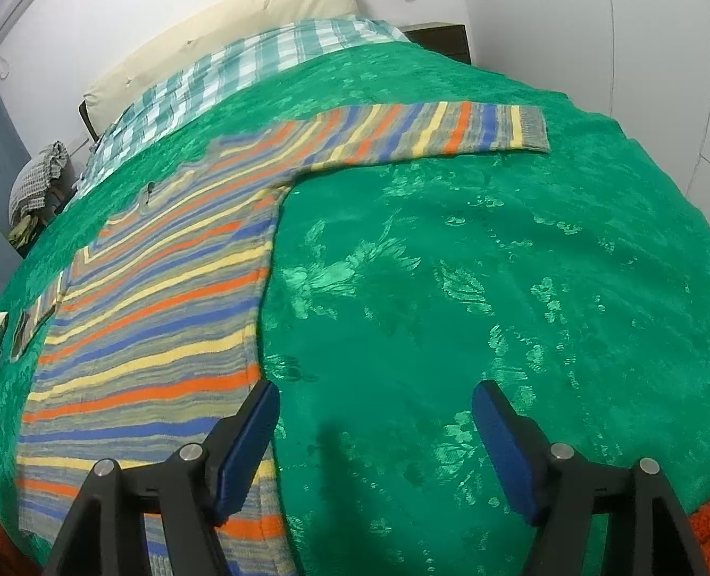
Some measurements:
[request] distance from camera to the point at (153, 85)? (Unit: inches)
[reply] 49.0 inches
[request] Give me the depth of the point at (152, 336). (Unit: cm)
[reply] 21.4 centimeters
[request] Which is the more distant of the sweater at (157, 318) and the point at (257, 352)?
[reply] the sweater at (157, 318)
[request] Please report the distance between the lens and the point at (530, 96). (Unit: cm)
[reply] 29.1 centimeters
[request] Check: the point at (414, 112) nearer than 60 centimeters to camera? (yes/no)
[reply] yes
